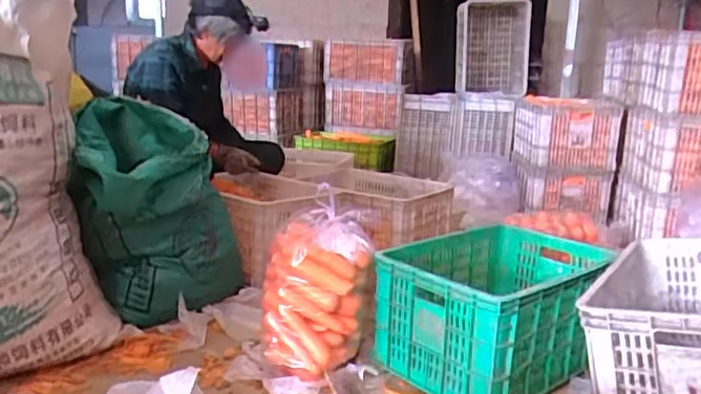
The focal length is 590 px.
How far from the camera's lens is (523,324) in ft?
3.65

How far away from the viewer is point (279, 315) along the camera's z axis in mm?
1238

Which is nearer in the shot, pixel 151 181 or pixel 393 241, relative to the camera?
pixel 151 181

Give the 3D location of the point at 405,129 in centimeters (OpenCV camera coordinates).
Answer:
(27.4, -33.6, 292.2)

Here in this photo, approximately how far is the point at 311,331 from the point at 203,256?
41.6 cm

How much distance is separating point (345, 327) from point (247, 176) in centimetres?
98.1

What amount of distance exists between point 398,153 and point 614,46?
1.06m

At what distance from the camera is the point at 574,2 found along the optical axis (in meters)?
2.54

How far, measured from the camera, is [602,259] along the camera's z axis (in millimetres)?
1437

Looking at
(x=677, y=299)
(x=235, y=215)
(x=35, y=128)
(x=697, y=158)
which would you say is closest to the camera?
(x=35, y=128)

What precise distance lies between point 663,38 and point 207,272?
5.445 ft

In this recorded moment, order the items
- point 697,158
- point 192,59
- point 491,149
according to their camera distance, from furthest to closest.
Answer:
1. point 491,149
2. point 192,59
3. point 697,158

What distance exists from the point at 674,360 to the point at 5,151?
4.246 ft

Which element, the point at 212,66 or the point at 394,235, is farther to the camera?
the point at 212,66

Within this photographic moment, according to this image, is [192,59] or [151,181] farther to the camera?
[192,59]

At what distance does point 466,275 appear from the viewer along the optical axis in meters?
1.50

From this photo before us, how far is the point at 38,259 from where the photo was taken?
4.028 ft

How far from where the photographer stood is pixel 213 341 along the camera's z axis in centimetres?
143.2

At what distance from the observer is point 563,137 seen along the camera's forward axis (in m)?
2.32

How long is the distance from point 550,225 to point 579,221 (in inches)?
3.45

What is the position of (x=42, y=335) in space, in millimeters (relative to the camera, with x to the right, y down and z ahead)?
(-644, 291, 1231)

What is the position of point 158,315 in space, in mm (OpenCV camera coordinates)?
(-472, 293, 1450)

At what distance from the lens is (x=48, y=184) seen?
4.203 feet
